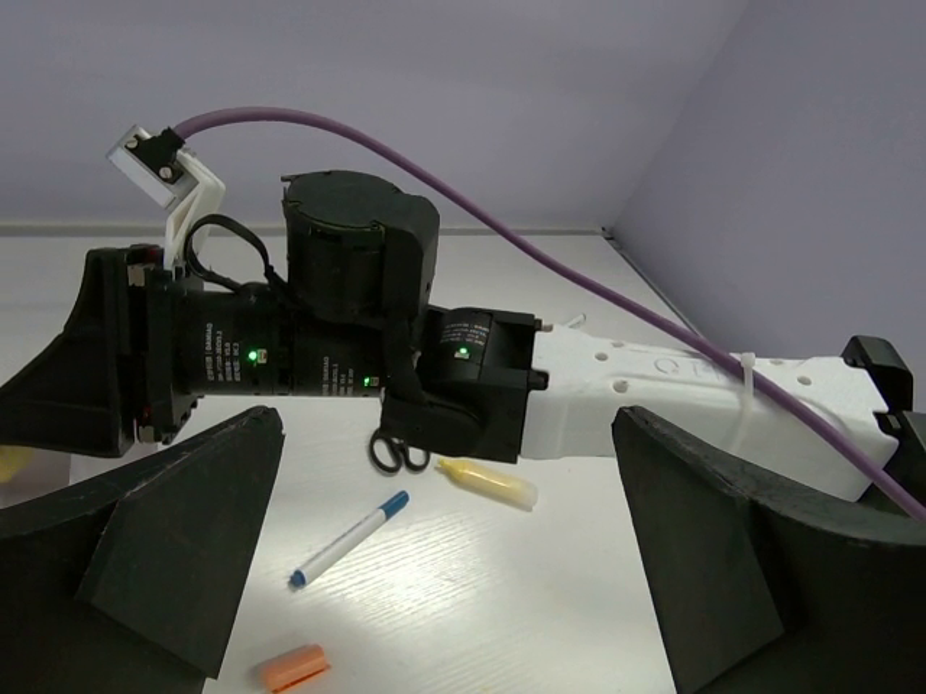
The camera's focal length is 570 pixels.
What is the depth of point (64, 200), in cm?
60.1
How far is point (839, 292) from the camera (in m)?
0.76
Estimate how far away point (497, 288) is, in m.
0.79
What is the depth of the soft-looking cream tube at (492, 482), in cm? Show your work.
True size ~ 10.3 cm
Edge pixels: (438, 463), (537, 499)
Size in the image = sqrt((537 - 438)**2 + (499 - 463)**2) = 105 px
Depth = focal length * true size / size in the image = 570 * 10.3 / 105 = 55.9 cm
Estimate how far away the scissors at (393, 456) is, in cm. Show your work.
True size ~ 5.7 cm
Edge pixels: (367, 445), (423, 469)
Size in the image = sqrt((423 - 367)**2 + (469 - 445)**2) = 61 px
Depth = focal length * true size / size in the image = 570 * 5.7 / 61 = 53.3 cm
